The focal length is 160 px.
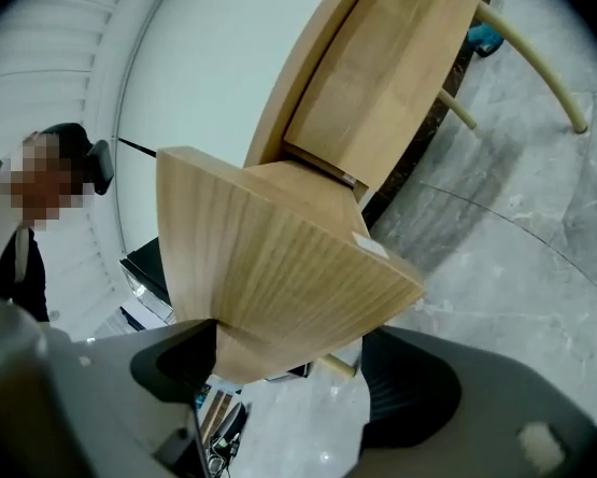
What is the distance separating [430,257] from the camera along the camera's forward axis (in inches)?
15.15

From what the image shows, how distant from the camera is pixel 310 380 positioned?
1.812ft

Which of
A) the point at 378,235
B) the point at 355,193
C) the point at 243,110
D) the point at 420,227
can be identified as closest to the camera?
the point at 355,193

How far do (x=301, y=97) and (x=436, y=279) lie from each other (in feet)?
1.50

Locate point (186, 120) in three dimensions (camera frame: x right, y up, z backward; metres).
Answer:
(-0.826, 0.906, -0.912)

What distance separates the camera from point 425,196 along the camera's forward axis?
0.53 metres

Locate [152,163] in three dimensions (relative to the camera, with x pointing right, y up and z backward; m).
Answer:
(-1.302, 0.697, -1.074)

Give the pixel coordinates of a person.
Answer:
(30, 276)

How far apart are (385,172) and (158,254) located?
3.191 ft

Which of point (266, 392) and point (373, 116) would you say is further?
point (266, 392)

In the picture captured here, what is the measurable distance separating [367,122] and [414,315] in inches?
16.71

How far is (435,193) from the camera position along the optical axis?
1.578 ft

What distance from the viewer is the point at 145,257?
0.62m

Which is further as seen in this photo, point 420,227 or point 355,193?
point 420,227

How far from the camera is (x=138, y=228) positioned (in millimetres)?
1480

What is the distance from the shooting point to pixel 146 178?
115.1 centimetres

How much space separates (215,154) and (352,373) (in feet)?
4.66

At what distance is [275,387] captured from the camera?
766 millimetres
